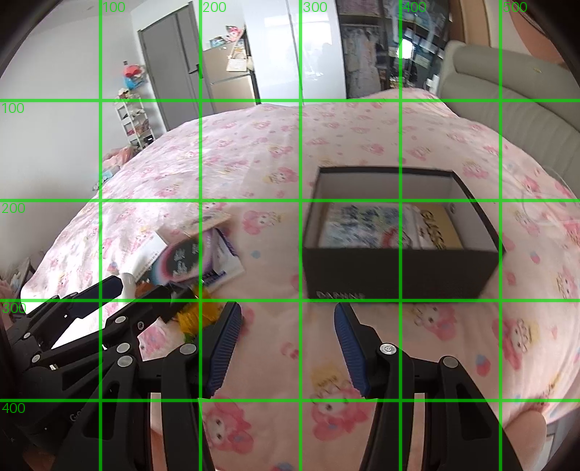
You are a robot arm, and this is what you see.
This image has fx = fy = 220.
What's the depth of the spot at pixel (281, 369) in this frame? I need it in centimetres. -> Around 25.9 centimetres.
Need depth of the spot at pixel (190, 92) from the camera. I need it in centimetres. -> Around 209.7 centimetres.
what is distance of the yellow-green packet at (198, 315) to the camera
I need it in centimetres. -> Around 29.8 centimetres.
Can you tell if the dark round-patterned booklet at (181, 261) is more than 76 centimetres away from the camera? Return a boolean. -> False
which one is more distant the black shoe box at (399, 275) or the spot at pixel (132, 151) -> The spot at pixel (132, 151).
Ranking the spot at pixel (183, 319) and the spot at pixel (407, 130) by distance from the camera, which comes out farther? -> The spot at pixel (407, 130).
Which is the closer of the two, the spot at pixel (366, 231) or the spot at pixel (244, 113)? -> The spot at pixel (366, 231).
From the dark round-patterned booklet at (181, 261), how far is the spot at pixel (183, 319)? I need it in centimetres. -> Around 12.8 centimetres.
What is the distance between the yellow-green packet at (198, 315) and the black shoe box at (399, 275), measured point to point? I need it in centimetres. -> Around 28.6 centimetres.
